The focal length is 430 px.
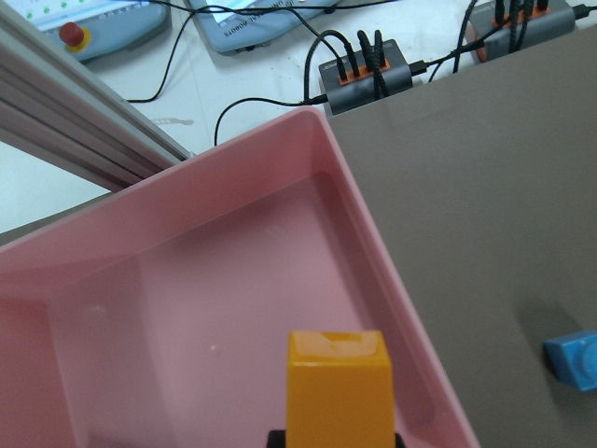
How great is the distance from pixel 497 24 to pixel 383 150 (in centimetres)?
22.3

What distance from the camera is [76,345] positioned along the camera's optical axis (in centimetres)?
39.9

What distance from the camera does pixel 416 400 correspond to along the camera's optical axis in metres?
0.329

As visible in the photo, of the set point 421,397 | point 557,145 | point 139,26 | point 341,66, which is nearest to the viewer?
point 421,397

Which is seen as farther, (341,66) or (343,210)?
(341,66)

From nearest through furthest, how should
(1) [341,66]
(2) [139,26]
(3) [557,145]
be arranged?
(3) [557,145], (1) [341,66], (2) [139,26]

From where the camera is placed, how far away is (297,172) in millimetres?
369

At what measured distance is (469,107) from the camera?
373 millimetres

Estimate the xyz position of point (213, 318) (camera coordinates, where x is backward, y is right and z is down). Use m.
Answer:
(-0.377, -0.076, 0.084)

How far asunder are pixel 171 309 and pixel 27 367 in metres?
0.129

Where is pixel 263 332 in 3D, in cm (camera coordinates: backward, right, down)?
(-36.5, -3.1, 9.3)

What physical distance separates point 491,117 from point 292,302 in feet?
0.760

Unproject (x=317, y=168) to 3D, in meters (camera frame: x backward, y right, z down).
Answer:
(-0.376, 0.016, -0.047)

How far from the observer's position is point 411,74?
0.476 meters

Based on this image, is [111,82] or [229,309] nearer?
[229,309]

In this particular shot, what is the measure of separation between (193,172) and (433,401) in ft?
0.809

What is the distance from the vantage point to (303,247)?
0.374 metres

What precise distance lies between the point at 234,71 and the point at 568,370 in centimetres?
47.7

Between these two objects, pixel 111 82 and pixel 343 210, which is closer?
pixel 343 210

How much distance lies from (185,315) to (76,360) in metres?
0.114

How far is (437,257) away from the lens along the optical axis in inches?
13.83

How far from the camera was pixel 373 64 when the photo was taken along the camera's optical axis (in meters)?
0.414

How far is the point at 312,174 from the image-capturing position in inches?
15.08
